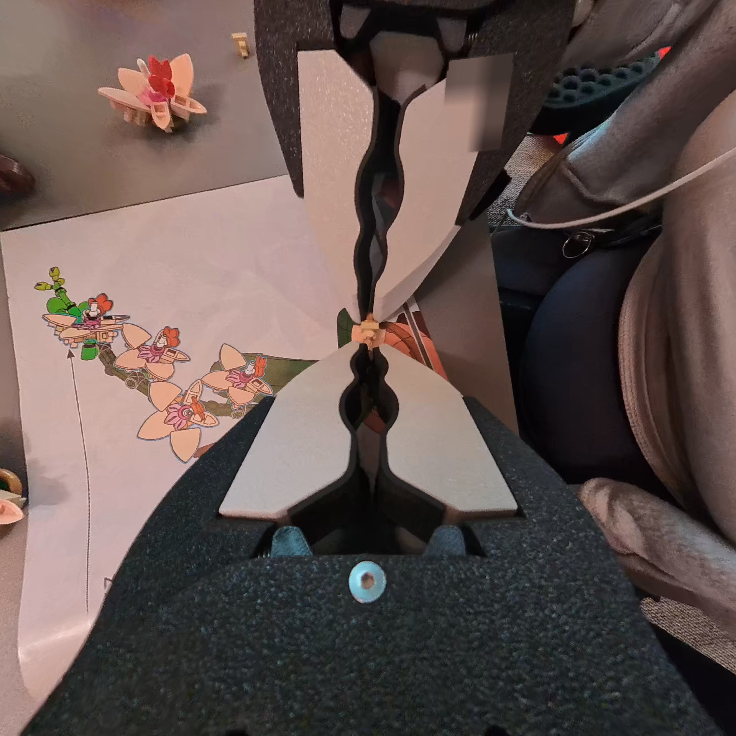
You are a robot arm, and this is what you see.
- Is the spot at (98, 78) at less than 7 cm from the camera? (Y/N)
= N
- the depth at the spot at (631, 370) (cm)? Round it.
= 19
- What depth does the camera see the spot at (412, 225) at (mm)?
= 114
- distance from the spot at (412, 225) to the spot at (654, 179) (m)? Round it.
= 0.22
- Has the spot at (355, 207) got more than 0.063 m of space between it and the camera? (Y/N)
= Y
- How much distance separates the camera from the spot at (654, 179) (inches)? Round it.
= 9
